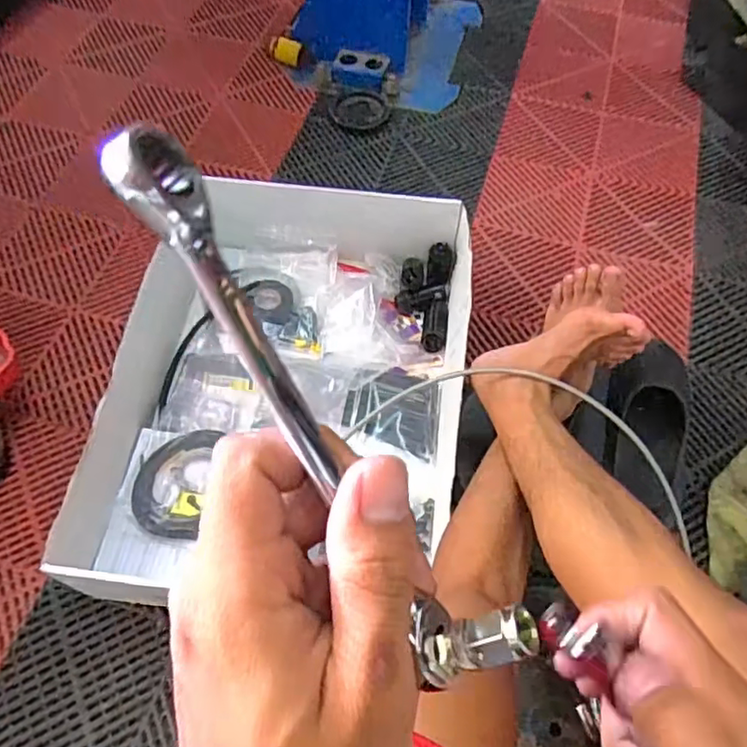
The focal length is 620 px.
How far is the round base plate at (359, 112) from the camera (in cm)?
131.3
